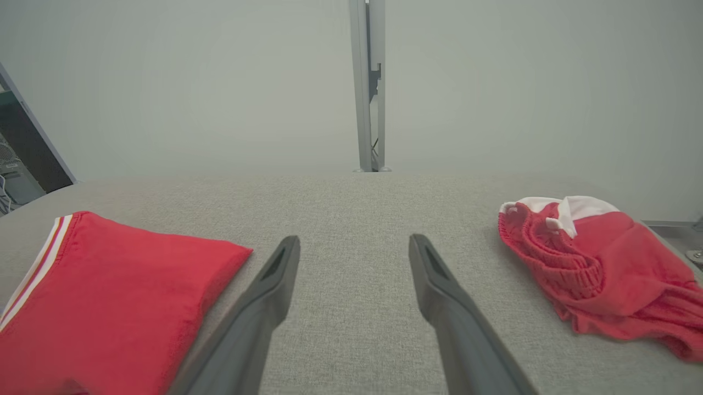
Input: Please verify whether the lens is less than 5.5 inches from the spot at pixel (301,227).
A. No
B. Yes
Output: A
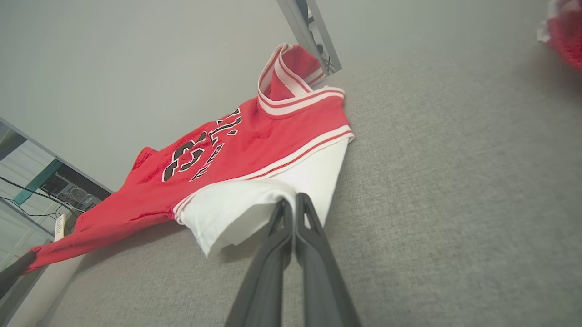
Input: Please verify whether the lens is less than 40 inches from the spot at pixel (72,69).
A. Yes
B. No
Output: A
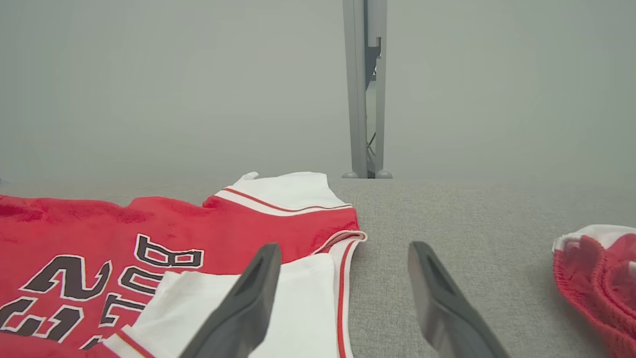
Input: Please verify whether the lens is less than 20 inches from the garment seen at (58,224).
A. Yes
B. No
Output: A
